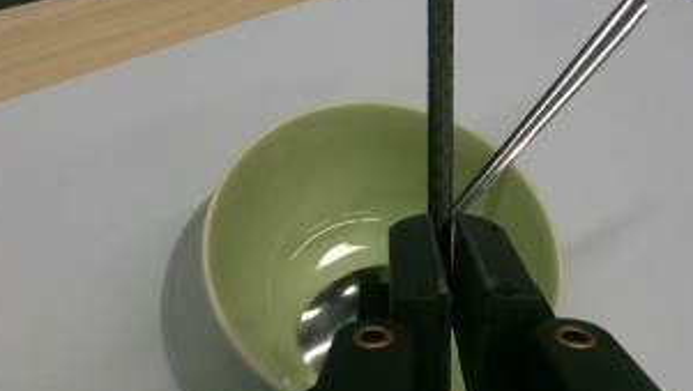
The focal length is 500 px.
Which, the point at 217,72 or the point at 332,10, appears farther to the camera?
the point at 332,10

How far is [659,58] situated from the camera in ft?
1.143

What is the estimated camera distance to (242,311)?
17.3 centimetres

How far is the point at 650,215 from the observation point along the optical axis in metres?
0.271

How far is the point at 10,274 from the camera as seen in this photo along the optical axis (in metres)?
0.220

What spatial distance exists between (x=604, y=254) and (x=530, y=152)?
0.235 ft

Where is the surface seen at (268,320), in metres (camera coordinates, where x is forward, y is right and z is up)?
(0.196, -0.030, -0.049)

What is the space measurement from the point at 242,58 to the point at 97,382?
18.8 centimetres

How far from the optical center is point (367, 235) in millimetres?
226

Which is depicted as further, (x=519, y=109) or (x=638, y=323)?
(x=519, y=109)

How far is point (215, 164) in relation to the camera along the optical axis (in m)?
0.259

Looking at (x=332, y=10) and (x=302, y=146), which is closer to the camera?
(x=302, y=146)

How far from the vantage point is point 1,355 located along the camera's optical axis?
20.2 cm

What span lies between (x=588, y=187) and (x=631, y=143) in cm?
5.4

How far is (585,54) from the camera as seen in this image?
7.19 inches

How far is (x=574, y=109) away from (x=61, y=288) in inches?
11.66

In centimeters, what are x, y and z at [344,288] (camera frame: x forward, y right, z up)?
(19.5, -0.1, -3.7)
